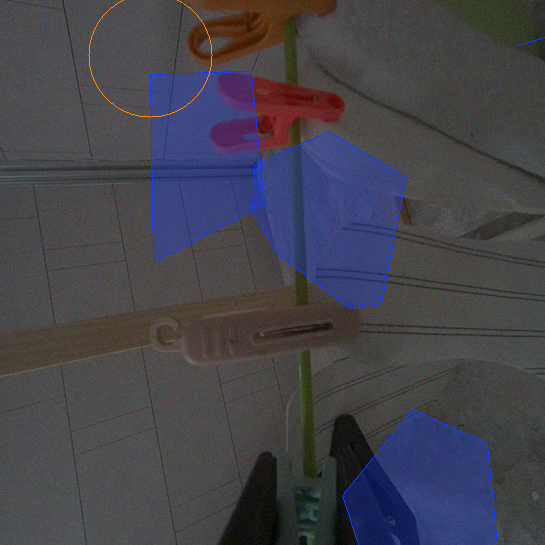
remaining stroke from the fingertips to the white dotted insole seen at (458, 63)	0.103 metres
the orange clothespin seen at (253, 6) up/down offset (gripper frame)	0.114 metres up
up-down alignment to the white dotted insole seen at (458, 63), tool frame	0.100 metres up
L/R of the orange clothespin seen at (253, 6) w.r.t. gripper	Left
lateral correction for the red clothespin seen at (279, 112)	0.009 metres left
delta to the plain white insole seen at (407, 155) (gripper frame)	0.043 metres right / 0.067 metres up / 0.084 metres forward
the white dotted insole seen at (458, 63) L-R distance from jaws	0.066 metres right
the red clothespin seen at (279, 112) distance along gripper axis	0.062 metres
